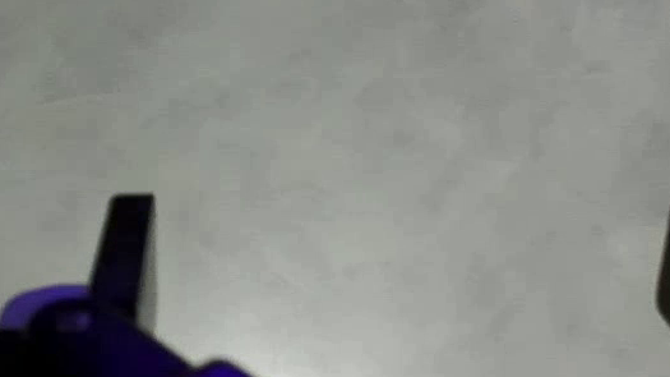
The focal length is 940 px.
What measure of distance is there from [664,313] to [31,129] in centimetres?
28.7

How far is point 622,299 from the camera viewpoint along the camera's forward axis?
47.6 centimetres

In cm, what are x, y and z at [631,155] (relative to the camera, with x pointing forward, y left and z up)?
(47.1, -14.2, 1.7)

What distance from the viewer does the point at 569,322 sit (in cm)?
46.8

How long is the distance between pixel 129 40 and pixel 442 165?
0.155 metres

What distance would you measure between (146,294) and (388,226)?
31.0 centimetres

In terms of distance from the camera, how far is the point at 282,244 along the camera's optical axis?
0.422 m

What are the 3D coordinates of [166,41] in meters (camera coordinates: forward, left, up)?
(0.398, 0.073, 0.064)

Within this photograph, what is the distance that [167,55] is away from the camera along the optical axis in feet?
1.309

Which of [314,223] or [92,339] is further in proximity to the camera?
[314,223]

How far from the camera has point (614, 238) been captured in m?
0.472

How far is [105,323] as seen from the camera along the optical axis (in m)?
0.114

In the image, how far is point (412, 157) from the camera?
17.19 inches

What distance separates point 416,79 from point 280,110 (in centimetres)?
6.6

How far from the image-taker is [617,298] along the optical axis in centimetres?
47.5

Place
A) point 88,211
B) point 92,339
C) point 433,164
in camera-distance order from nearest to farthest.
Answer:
point 92,339 → point 88,211 → point 433,164

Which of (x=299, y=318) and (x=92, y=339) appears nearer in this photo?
(x=92, y=339)

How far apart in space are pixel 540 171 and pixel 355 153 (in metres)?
0.092

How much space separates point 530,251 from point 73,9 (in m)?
0.240

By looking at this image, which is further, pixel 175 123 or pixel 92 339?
pixel 175 123

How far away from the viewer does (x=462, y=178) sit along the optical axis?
0.445 m

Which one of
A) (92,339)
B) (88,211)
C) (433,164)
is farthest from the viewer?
(433,164)

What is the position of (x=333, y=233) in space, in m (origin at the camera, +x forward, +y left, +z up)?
(0.428, 0.001, -0.020)
